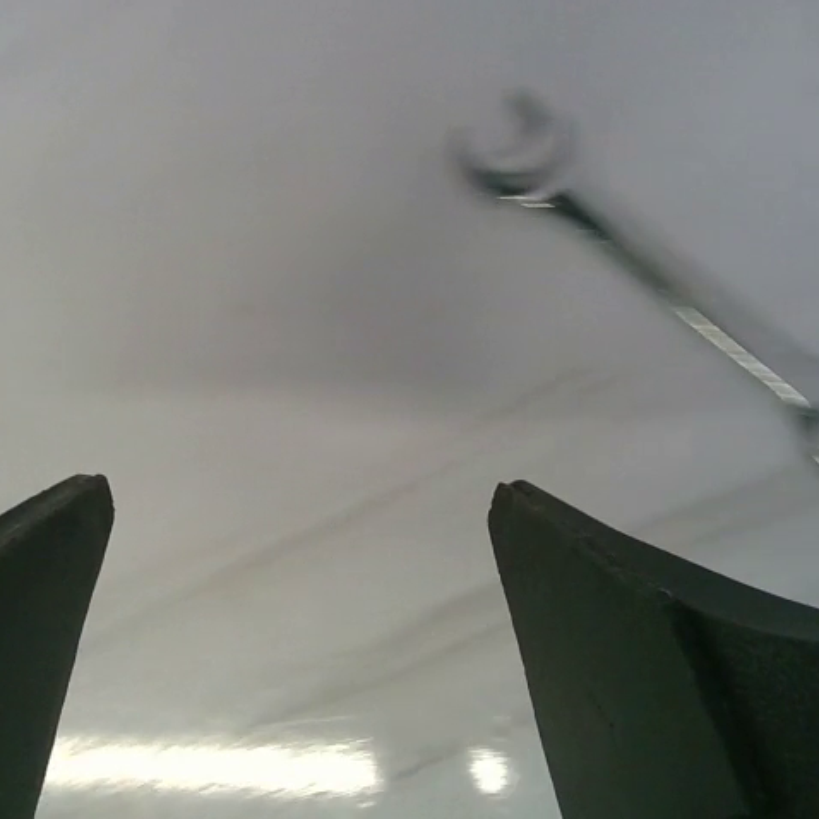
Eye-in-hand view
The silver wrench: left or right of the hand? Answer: right
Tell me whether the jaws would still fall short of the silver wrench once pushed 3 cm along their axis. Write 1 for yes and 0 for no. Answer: 1
